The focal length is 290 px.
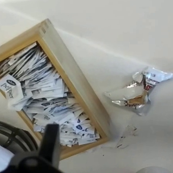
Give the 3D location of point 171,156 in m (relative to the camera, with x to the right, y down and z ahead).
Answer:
(0.144, 0.119, 0.484)

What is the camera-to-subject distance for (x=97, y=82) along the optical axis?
424 mm

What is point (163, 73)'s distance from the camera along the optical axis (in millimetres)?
379

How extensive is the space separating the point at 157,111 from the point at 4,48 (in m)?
0.242

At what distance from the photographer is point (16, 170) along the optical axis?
0.363ft

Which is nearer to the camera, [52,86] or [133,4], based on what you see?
[52,86]

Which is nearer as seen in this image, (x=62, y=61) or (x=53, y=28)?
(x=62, y=61)

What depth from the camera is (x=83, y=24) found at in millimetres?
385

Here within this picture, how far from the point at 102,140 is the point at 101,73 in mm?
96

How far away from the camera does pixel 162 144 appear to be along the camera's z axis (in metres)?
0.473

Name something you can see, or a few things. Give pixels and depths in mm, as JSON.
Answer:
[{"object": "sauce packet", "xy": [140, 90], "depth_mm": 396}, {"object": "wooden box", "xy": [77, 84], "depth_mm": 373}]

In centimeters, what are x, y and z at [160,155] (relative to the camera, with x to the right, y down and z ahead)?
(12.5, 11.8, 48.4)

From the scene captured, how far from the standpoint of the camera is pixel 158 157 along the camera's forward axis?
485 millimetres

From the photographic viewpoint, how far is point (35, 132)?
396mm

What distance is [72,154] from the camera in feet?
1.355

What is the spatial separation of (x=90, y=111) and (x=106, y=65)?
7.5 cm

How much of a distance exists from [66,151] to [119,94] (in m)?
0.113

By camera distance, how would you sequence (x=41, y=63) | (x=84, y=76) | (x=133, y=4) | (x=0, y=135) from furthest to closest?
(x=0, y=135) → (x=84, y=76) → (x=133, y=4) → (x=41, y=63)
